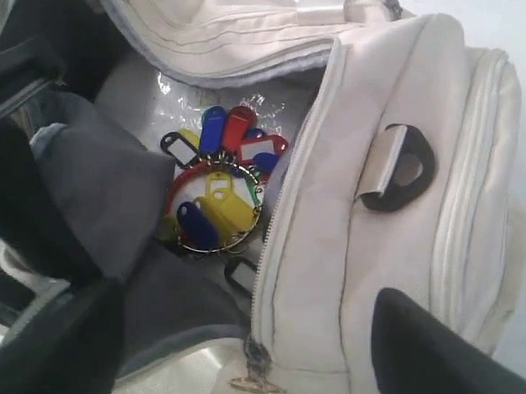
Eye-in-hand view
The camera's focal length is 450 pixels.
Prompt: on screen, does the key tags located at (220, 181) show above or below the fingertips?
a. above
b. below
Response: a

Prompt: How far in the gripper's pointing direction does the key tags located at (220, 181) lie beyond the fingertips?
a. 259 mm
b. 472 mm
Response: a

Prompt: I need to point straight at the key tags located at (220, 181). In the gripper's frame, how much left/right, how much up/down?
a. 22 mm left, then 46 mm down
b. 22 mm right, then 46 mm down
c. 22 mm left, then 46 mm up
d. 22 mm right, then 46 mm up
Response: a

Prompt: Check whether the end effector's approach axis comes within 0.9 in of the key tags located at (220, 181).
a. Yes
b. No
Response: b

